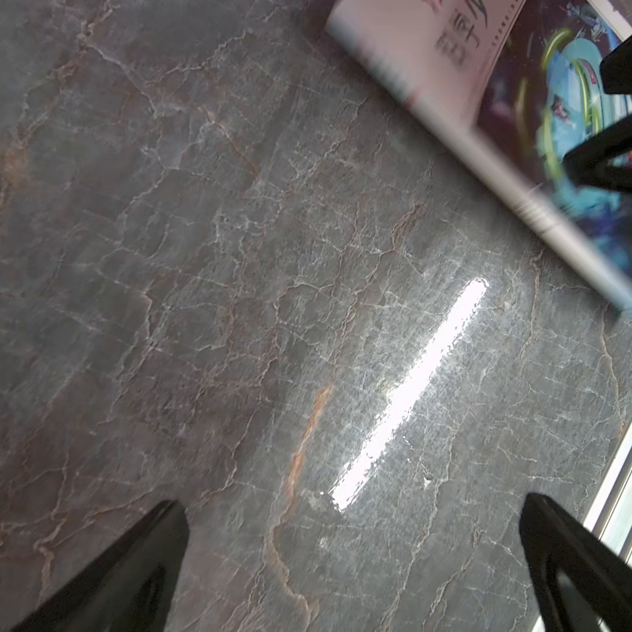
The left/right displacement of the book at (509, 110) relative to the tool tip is 9.6 cm to the right.
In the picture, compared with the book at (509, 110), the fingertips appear lower.
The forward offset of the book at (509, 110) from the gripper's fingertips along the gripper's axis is 18.8 cm.
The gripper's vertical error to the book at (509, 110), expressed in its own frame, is 9.4 cm up.
